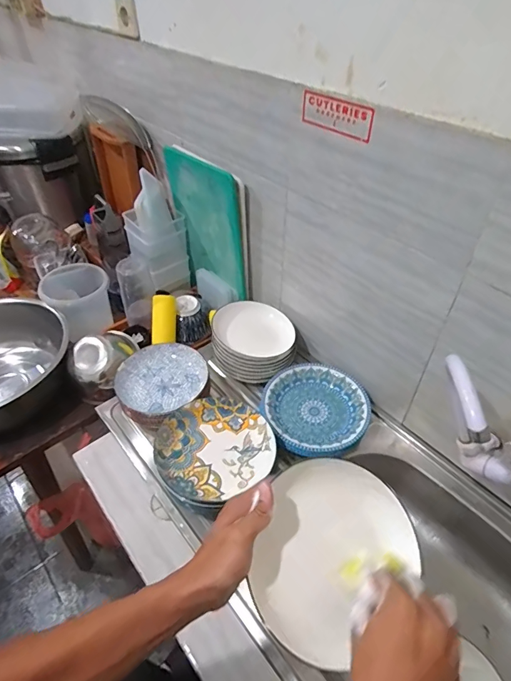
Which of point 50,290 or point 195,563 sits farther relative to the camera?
point 50,290

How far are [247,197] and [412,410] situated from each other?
1.914 feet

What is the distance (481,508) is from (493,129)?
0.658m

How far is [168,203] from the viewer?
114.0 centimetres

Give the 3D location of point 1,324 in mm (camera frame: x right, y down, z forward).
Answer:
(-667, -42, 1084)

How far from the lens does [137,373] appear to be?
0.941 meters

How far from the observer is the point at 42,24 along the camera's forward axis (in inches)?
56.94

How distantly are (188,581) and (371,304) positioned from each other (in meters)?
0.630

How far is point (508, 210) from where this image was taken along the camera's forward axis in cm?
55.2

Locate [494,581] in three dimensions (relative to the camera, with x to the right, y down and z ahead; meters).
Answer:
(0.451, 0.456, 0.788)

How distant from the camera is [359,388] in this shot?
0.915m

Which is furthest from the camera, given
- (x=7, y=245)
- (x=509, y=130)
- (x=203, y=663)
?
(x=7, y=245)

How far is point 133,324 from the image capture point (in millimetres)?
1131

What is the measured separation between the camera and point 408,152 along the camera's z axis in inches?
23.97

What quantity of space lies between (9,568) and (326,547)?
141.8 cm

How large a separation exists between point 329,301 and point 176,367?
38.1cm

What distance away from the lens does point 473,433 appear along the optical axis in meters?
0.492

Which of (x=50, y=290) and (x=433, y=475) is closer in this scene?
(x=433, y=475)

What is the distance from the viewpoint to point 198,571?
0.404 m

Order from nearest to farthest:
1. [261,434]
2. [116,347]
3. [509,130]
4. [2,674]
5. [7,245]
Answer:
1. [2,674]
2. [509,130]
3. [261,434]
4. [116,347]
5. [7,245]

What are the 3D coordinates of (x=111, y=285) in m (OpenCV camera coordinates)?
(-0.403, -0.154, 1.155)

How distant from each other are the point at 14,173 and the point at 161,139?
0.572m

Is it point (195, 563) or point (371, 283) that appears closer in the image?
point (195, 563)
